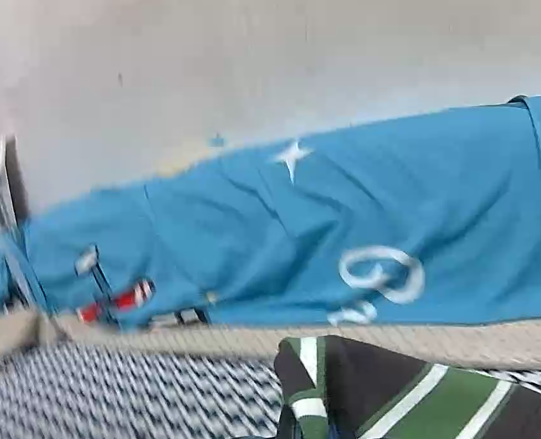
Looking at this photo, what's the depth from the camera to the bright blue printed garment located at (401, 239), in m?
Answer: 0.369
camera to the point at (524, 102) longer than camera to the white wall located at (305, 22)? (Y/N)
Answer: N
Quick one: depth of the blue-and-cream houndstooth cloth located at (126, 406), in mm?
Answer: 414
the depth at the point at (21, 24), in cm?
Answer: 69.7
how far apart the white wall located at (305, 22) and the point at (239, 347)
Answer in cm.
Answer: 32.9
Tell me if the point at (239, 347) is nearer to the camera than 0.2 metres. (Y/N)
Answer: N
